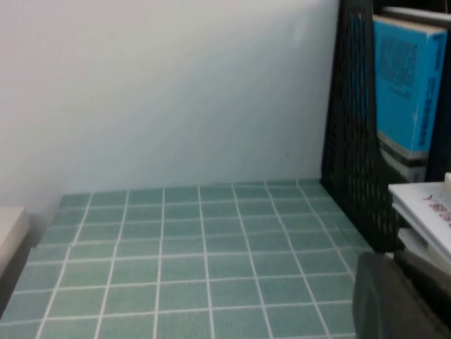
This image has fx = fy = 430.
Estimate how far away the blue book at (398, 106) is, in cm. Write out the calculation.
True size ≈ 13.7 cm
Edges: (390, 165), (411, 22)
Size in pixels = sqrt((411 - 390)^2 + (165 - 22)^2) = 145 px
Distance from the camera = focal length * true size / size in pixels = 430 * 13.7 / 145 = 40.6 cm
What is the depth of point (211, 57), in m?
0.569
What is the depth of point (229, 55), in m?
0.570
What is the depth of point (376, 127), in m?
0.467
